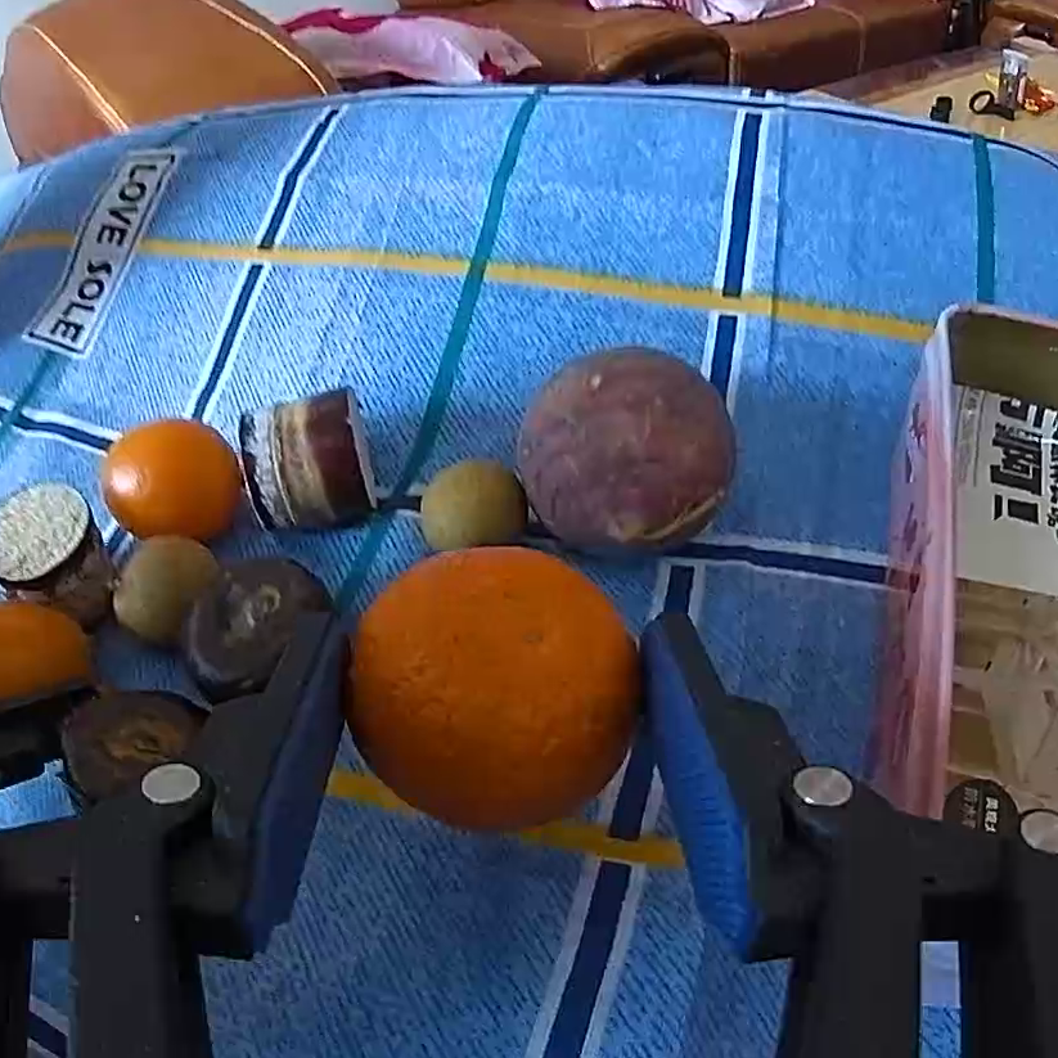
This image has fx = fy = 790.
When the purple round fruit near (627, 448) is moved over to the bigger orange near (493, 685), does it end up farther from the camera or closer to it?

closer

Robot gripper fingers open to 3 centimeters: is the purple round fruit near (627, 448) too wide to fit between them? (yes/no)

yes

In the image, does the bigger orange near (493, 685) appear up or down from the purple round fruit near (627, 448)?

down

